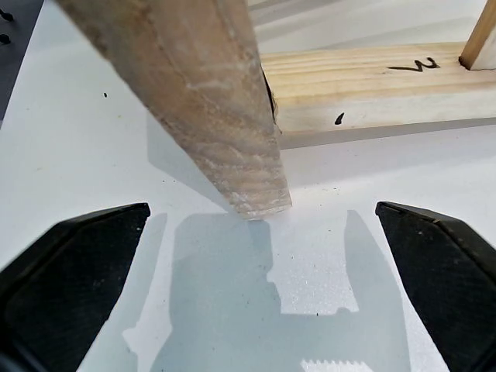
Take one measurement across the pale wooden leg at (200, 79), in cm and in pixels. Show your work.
Physical span ≈ 2.9 cm
Opposite edges: (156, 117), (253, 35)
Span in the image = √((253 - 156)² + (117 - 35)²) = 127 px
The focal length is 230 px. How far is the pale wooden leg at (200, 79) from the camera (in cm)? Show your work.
Depth = focal length · physical span / span in the image = 230 · 2.9 / 127 = 5.3 cm
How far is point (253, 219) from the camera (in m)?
0.129
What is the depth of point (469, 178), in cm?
12.7
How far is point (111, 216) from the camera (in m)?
0.078
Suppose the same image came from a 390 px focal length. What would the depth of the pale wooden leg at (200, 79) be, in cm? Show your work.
Depth = focal length · physical span / span in the image = 390 · 2.9 / 127 = 8.9 cm
